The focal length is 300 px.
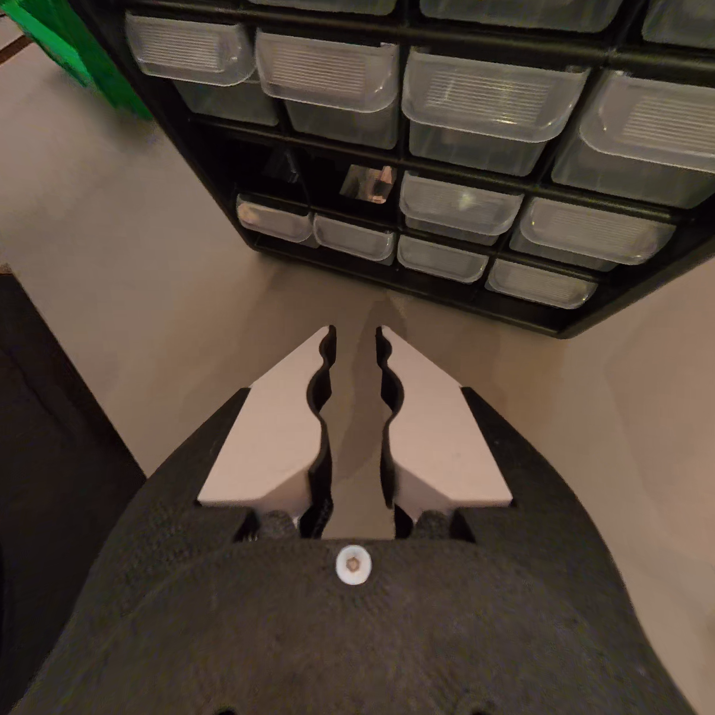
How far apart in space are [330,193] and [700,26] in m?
0.160

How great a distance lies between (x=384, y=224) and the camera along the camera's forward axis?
18.6cm

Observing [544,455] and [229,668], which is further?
[544,455]

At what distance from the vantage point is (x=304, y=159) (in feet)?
0.552

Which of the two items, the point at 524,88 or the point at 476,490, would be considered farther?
the point at 524,88

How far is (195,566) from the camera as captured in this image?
0.161 ft

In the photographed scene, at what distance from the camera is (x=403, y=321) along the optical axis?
9.33 inches

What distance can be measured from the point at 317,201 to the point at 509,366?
17.6 cm

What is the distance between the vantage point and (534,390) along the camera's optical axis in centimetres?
21.2

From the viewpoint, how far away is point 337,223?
0.196 metres

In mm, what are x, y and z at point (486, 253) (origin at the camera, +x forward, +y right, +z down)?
(175, 75, -61)

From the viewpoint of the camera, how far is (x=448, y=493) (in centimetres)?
6.4

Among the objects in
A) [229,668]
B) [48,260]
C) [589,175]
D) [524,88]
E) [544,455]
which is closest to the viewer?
[229,668]

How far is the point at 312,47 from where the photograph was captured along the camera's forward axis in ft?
0.352

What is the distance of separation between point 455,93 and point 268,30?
73mm

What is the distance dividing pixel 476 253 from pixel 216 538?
18.3 cm

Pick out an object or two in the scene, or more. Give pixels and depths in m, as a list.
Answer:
- worktop (116, 251): 0.287 m

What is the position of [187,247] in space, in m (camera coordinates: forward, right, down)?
(0.279, -0.159, -0.102)
